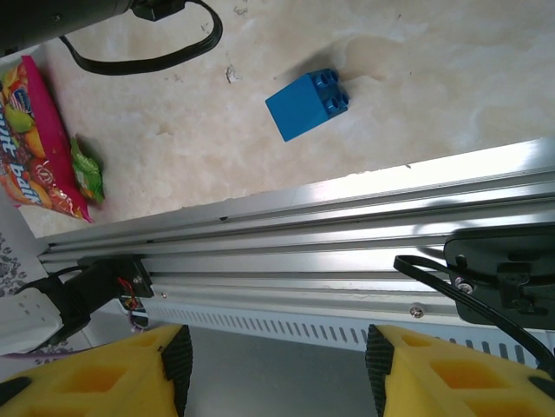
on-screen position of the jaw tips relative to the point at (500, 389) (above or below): above
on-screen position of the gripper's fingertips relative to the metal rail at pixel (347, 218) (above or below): below
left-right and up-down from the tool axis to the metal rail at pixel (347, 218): 58mm to the right, then 55mm down
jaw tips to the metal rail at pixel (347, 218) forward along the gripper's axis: 184mm
